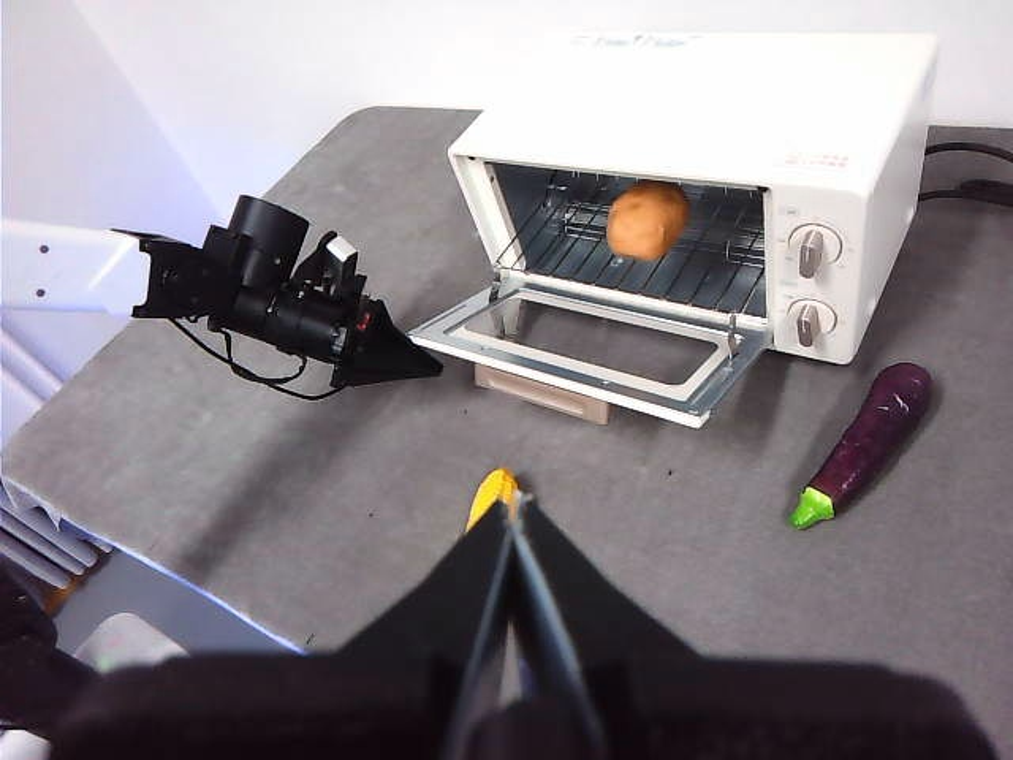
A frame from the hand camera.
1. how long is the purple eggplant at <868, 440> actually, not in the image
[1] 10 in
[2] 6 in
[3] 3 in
2
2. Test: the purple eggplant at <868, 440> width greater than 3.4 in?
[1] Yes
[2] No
2
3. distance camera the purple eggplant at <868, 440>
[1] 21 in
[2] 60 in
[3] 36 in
1
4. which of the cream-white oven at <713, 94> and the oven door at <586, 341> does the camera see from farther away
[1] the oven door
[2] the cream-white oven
1
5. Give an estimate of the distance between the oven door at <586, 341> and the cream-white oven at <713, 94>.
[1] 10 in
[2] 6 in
1
